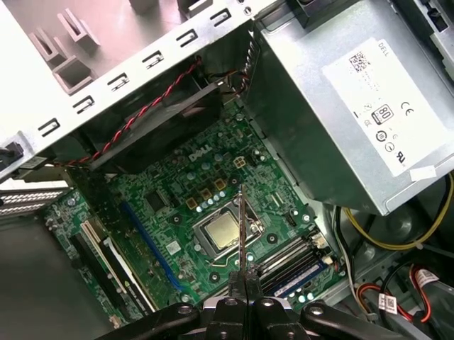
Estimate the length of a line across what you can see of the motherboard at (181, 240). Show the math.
Real size ≈ 24.4 cm
Endpoints: (96, 297), (284, 173)
Size in pixels = √((284 - 96)² + (297 - 173)²) = 225 px
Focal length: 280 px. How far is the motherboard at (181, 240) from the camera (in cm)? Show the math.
Distance = focal length · real size / size in pixels = 280 · 24.4 / 225 = 30.4 cm
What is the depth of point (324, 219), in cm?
31.7
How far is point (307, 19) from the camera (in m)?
0.160
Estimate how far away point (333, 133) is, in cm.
16.7
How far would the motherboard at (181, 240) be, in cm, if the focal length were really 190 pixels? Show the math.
Distance = focal length · real size / size in pixels = 190 · 24.4 / 225 = 20.6 cm
